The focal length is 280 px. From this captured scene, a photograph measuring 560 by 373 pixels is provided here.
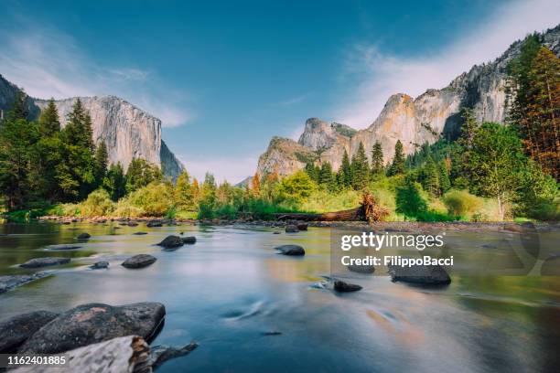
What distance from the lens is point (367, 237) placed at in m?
16.4

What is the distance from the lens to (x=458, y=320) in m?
4.06

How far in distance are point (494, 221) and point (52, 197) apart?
203ft

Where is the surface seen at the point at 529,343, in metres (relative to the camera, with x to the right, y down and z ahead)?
(2.96, 1.86, 3.28)

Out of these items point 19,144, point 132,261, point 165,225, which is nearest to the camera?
point 132,261

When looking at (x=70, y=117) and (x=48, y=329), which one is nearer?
(x=48, y=329)

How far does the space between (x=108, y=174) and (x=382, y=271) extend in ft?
251

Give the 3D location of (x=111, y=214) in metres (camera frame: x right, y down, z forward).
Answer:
(-23.96, 3.96, 39.25)

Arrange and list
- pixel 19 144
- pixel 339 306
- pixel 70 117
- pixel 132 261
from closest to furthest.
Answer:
1. pixel 339 306
2. pixel 132 261
3. pixel 19 144
4. pixel 70 117

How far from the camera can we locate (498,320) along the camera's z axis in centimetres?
403

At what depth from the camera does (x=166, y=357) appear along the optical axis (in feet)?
9.69

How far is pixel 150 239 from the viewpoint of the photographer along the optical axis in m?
15.0

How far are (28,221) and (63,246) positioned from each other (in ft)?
88.9

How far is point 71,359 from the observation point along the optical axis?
8.00 ft

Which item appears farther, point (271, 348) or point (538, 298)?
point (538, 298)

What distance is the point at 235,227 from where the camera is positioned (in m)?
25.9

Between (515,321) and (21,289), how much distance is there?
28.1 ft

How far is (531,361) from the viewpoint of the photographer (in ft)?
9.40

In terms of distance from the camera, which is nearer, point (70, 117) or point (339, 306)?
point (339, 306)

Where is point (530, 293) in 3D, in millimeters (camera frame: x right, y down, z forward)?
(4860, 2088, 5371)

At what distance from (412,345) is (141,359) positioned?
2982 millimetres

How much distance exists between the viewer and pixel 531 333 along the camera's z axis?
3572mm

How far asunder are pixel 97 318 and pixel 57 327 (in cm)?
36
